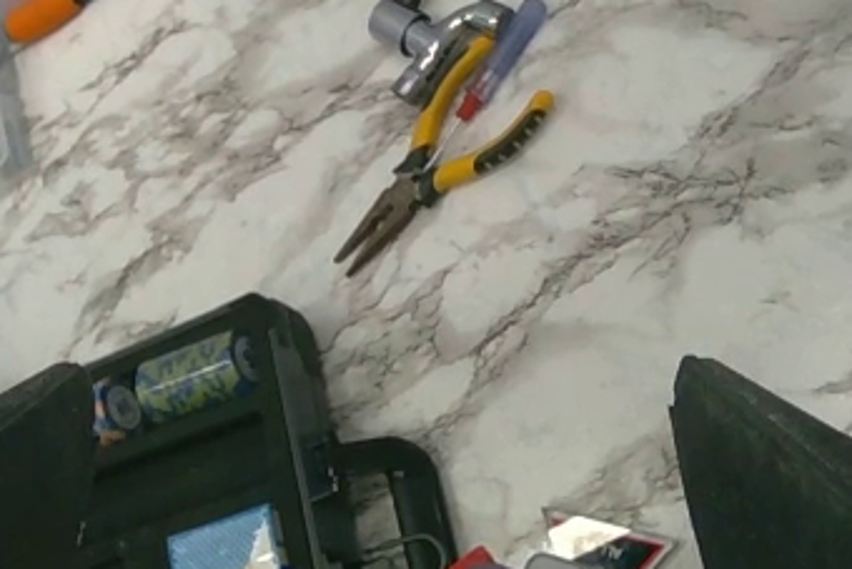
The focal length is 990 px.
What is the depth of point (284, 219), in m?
0.635
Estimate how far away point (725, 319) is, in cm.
49.9
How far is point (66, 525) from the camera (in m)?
0.137
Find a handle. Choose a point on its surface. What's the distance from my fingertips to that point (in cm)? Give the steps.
Where the fingertips would meet: pixel (382, 386), depth ≈ 14.9 cm
Handle: pixel (477, 164), depth ≈ 57.0 cm
Ahead = object depth − fingertip depth = 57.0 − 14.9 = 42.1 cm
Right of the fingertips ≈ 3.8 cm
Down from the fingertips ≈ -7.4 cm
Distance = √(ahead² + right² + down²) = √(42.1² + 3.8² + (-7.4)²) = 42.9 cm
